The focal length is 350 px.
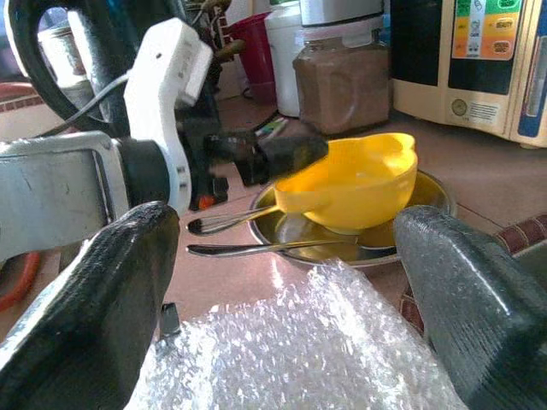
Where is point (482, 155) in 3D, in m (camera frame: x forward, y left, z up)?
(0.368, -0.231, 0.048)

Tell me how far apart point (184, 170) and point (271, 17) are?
1.484 ft

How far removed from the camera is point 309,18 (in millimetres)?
466

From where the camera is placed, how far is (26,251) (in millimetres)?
153

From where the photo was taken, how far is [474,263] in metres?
0.064

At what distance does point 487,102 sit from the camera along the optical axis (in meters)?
0.351

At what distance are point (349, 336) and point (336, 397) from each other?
0.032 meters

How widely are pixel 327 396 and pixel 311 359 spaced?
0.069 ft

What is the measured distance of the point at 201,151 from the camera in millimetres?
213

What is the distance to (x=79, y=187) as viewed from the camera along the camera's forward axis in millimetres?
161

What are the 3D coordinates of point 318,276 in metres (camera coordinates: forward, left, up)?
(0.214, -0.030, -0.048)

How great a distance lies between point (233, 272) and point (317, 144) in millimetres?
122

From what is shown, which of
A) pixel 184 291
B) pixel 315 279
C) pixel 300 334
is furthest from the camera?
pixel 184 291

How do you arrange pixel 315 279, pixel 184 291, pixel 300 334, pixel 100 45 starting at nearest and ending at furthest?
pixel 300 334 → pixel 315 279 → pixel 184 291 → pixel 100 45

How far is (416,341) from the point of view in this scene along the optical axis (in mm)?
162

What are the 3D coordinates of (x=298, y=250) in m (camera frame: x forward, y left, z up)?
(0.262, -0.021, -0.039)

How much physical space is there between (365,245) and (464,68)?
0.245 meters

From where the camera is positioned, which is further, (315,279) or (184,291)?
(184,291)

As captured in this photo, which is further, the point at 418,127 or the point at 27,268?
the point at 418,127

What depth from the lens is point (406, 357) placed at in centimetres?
15.5

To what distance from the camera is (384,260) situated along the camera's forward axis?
0.228 m

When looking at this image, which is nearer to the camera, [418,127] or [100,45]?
[100,45]

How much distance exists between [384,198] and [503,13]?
0.743ft
